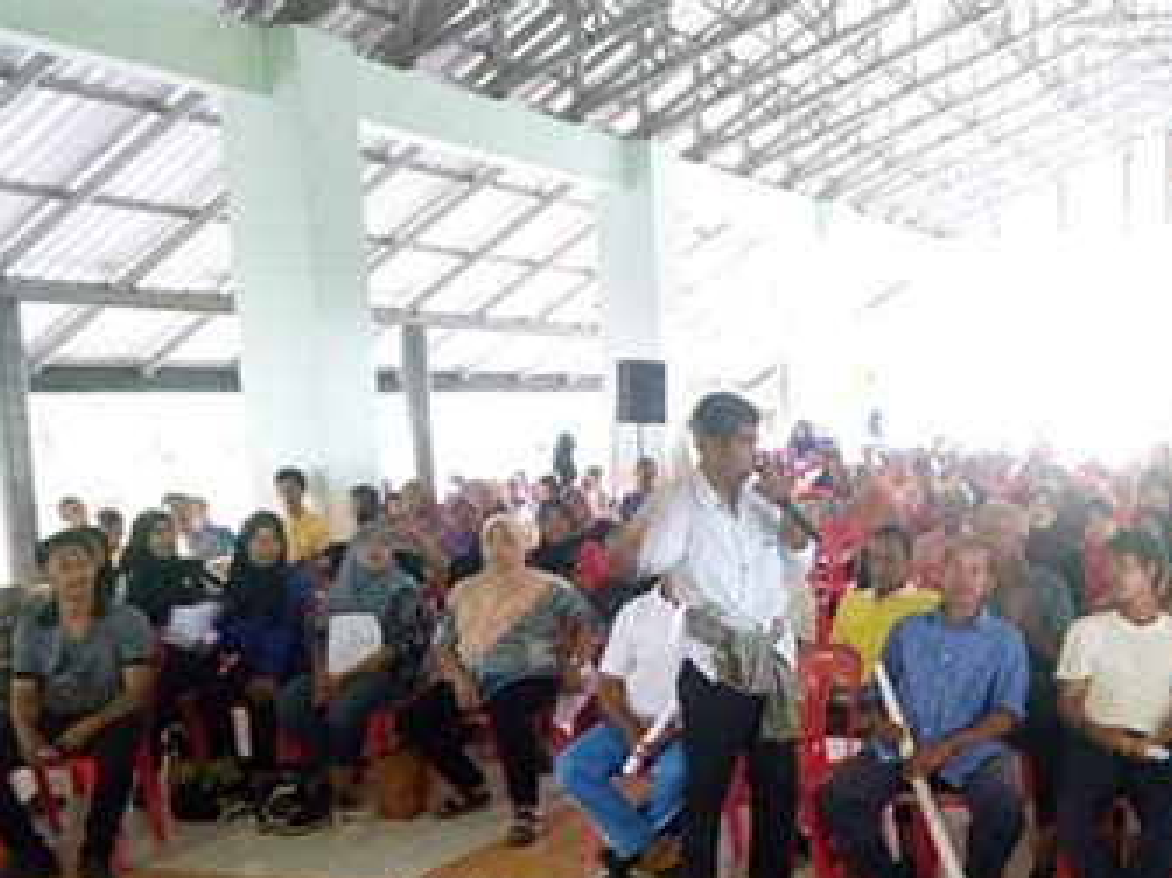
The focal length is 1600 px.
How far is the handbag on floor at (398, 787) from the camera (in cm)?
546.9
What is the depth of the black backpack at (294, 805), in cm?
537.1
